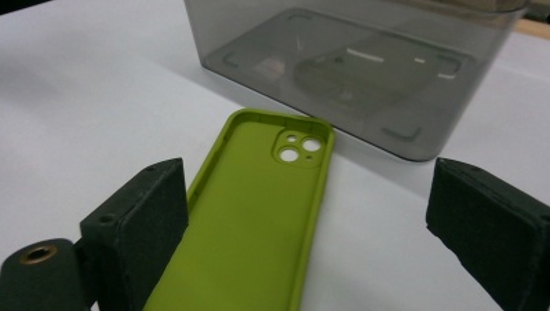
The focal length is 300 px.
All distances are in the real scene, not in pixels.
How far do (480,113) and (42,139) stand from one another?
0.33 metres

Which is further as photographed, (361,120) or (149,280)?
(361,120)

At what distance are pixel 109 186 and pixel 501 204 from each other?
0.20 m

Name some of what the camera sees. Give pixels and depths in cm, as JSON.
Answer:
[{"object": "lime-green soft phone case", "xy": [255, 216], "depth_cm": 17.5}]

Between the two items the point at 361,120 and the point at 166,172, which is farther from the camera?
the point at 361,120

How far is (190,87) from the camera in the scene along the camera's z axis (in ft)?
0.87

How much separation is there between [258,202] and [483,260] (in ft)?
0.41

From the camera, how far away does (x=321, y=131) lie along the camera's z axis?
213 mm

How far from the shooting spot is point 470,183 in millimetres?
79

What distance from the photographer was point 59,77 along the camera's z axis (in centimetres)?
28.0

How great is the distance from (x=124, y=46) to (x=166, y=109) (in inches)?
5.08

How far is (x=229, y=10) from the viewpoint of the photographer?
0.702ft

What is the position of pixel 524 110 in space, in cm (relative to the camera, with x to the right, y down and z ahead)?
(19.5, -3.5, 22.8)

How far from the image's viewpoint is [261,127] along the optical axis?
0.736ft

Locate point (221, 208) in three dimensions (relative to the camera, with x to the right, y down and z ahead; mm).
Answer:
(-32, 32, 179)

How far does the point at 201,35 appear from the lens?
9.97 inches

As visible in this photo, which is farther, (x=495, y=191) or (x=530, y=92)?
(x=530, y=92)

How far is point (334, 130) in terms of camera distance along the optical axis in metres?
0.22
